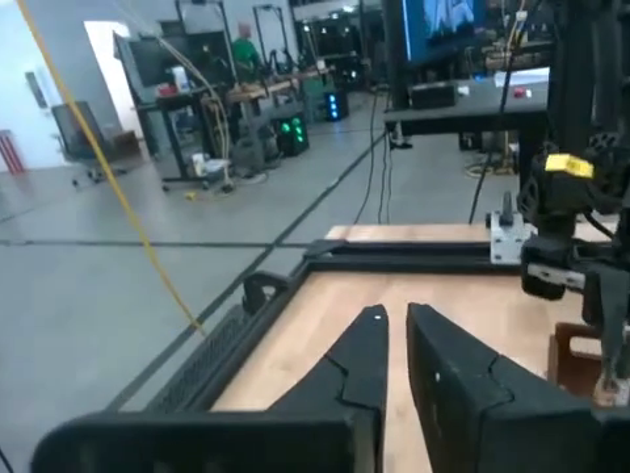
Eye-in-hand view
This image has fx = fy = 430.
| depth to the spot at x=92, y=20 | 5.540 metres. |
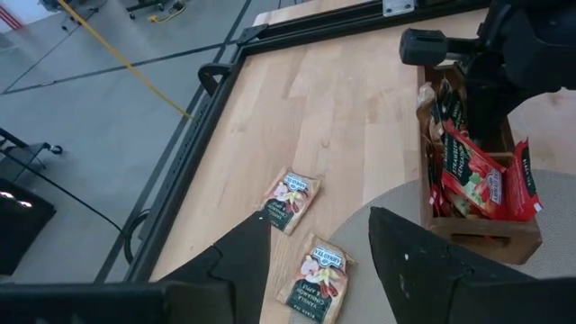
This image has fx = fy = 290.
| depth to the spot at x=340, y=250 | 0.299 metres. |
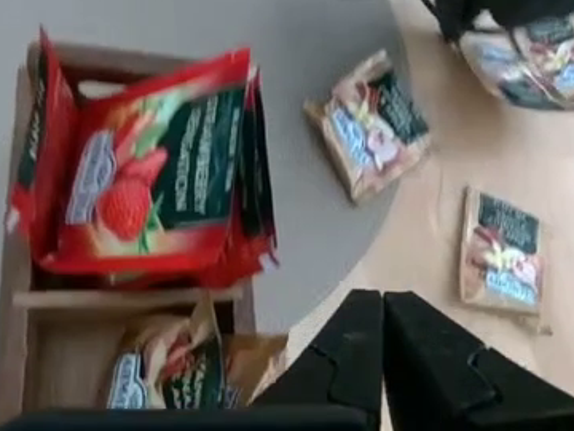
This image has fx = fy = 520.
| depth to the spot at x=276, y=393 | 0.062 metres. |
